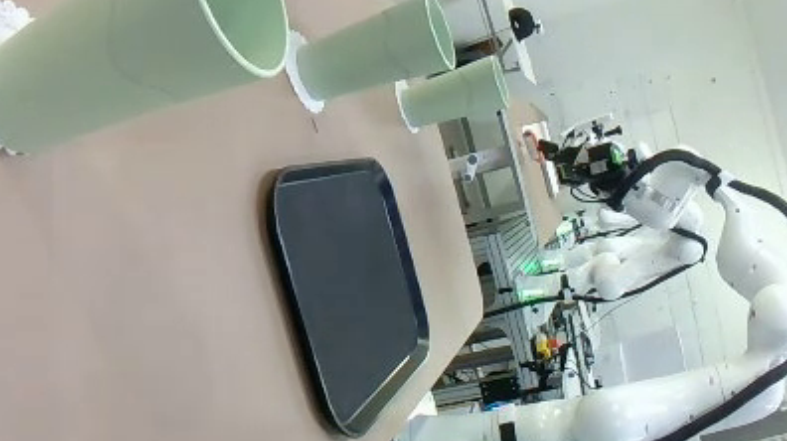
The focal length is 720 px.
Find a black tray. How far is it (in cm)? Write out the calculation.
Location: (338, 235)
Edges: (317, 166), (385, 401)
Apparent size = sqrt((385 - 317)^2 + (401 - 166)^2) = 245 px
True size: about 25.8 cm
Distance = focal length * true size / apparent size = 720 * 25.8 / 245 = 75.8 cm
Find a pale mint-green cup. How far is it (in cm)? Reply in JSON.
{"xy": [183, 22], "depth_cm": 27.8}
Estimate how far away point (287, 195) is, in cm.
65.7
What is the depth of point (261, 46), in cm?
34.4
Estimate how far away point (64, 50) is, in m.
0.30
